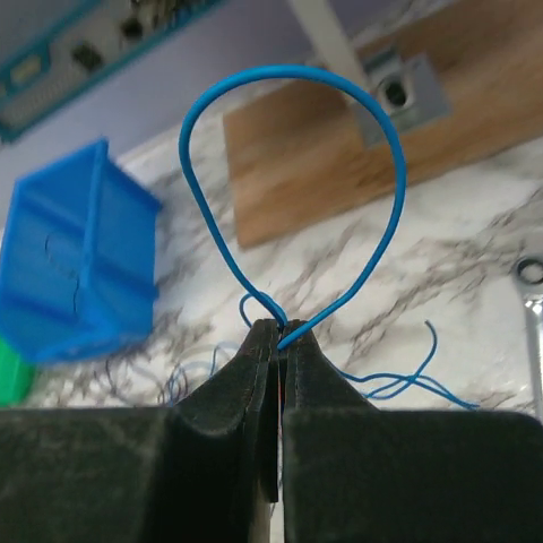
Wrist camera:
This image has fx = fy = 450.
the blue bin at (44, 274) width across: 18 cm
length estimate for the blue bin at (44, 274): 27 cm
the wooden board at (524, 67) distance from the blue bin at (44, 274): 61 cm
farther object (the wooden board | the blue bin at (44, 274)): the blue bin
